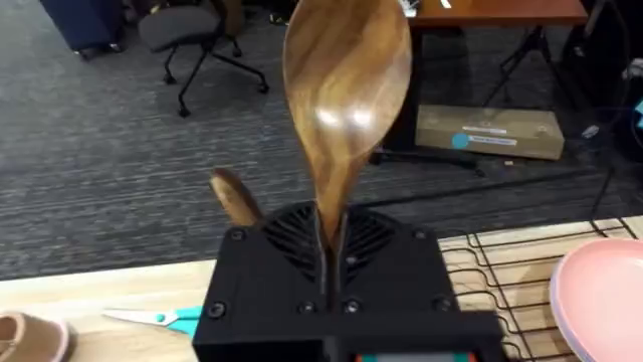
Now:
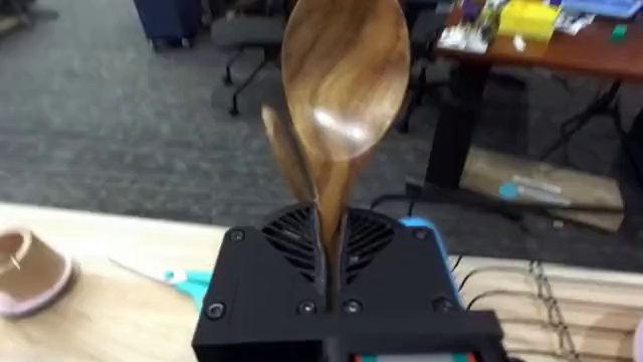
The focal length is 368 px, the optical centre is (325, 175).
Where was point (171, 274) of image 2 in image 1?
[162, 317]
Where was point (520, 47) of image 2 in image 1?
[448, 4]
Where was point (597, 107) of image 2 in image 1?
[528, 43]
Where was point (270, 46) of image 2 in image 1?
[206, 39]
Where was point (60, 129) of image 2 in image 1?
[3, 166]
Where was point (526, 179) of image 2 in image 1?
[475, 127]
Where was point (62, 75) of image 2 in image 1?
out of view
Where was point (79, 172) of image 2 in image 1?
[37, 207]
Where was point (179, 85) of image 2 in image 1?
[119, 95]
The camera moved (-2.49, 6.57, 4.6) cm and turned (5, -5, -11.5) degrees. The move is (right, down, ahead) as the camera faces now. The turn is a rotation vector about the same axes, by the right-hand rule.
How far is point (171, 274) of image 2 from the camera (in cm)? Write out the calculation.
In image 1: (162, 317)
Lens distortion: small
Without the rotation = (162, 317) rotated by (-5, 5, 11.5) degrees = (166, 316)
Shift in y = 316 - 274 = 42 px
Pixels from centre = 316 - 175 = 141 px
Depth = (focal length × move down - pixels from centre × move ahead) / shift = (368 × 6.57 - 141 × 4.6) / 42 = (2417.76 - 648.6) / 42 = 1769.16 / 42 = 42.1 cm
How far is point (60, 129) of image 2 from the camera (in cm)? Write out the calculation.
In image 1: (3, 166)
Lens distortion: small
Without the rotation = (3, 166) rotated by (-5, 5, 11.5) degrees = (62, 141)
Shift in y = 141 - 129 = 12 px
Pixels from centre = 141 - 175 = -34 px
Depth = (focal length × move down - pixels from centre × move ahead) / shift = (368 × 6.57 - (-34) × 4.6) / 12 = (2417.76 - (-156.4)) / 12 = 2574.16 / 12 = 214.5 cm
